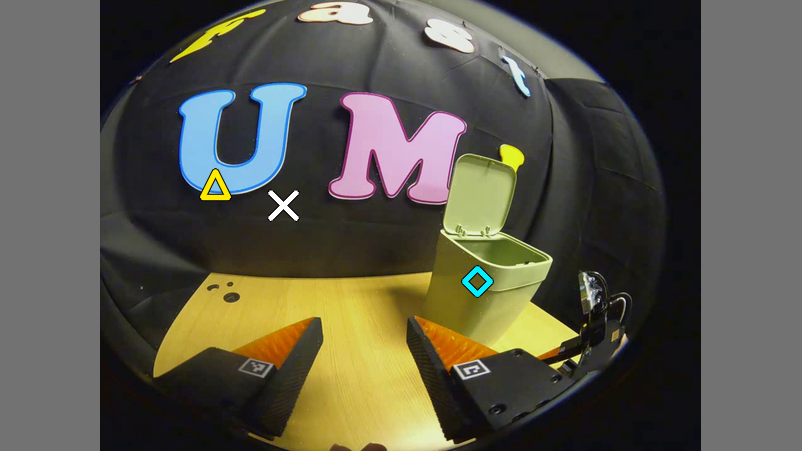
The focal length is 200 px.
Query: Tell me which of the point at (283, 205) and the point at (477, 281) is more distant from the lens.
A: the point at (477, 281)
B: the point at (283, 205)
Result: B
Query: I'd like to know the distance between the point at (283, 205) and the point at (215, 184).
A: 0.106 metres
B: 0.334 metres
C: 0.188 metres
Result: C
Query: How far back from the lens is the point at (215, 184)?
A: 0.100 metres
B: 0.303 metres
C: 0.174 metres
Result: B
